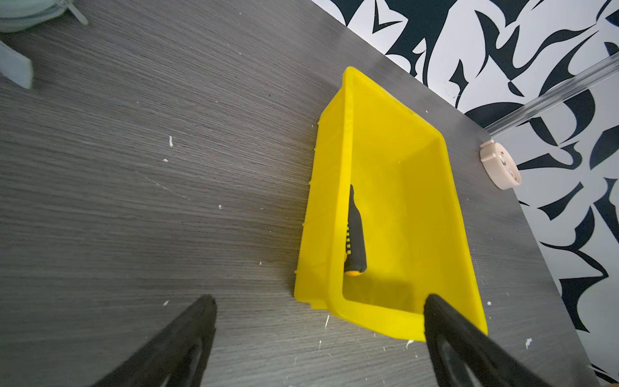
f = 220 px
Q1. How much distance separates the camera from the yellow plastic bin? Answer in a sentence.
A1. The z-distance from the camera to the yellow plastic bin is 13.6 inches.

